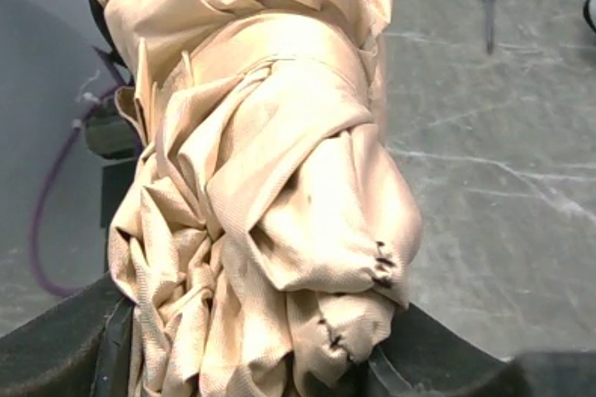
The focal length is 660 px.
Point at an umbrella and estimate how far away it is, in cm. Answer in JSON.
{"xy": [264, 224], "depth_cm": 9.2}
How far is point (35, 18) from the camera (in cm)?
74.9
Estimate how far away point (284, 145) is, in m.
0.099
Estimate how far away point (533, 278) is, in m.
0.496
